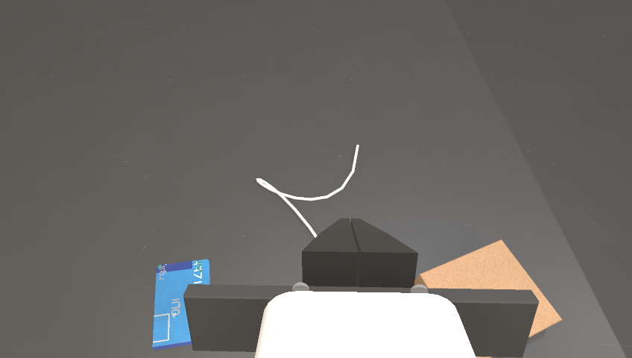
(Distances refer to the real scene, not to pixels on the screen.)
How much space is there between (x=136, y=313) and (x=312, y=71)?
0.42 meters

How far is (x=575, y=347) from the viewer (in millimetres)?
418

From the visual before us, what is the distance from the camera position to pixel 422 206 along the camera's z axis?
0.50 metres

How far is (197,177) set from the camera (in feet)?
1.64

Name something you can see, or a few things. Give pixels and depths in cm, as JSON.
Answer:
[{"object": "card", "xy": [172, 301], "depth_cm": 40.9}]

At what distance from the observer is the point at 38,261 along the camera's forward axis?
422 millimetres

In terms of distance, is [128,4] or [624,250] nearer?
[624,250]

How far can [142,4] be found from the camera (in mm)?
700

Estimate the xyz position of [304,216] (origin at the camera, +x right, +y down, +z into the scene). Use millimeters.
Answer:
(-14, 44, 481)

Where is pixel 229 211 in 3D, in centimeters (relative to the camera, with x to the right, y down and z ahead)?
(-10.1, 3.8, 47.6)

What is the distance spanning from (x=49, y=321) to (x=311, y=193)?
0.30 meters

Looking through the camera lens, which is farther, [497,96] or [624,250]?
[497,96]

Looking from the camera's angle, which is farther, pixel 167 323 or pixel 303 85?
pixel 303 85

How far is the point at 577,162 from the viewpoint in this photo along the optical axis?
571 millimetres

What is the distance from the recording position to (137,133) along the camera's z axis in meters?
0.53

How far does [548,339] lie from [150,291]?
411 mm

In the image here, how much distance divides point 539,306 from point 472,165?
204 mm

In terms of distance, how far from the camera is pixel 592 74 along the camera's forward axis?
0.69 metres
